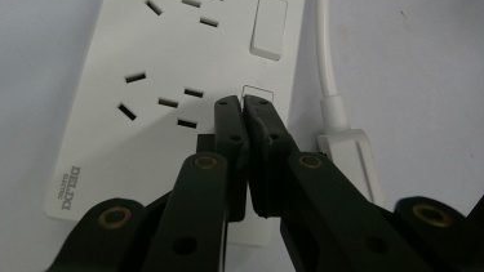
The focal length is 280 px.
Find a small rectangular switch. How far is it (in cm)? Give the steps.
Location: (266, 43)
Opposite edges: (254, 24), (283, 29)
Apparent span = √((283 − 254)² + (29 − 24)²) = 29 px
True span ≈ 1.3 cm
Depth = focal length × true span / apparent span = 280 × 1.3 / 29 = 12.6 cm
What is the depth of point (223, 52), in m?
0.12
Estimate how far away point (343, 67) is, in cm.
15.5
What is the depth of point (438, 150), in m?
0.17
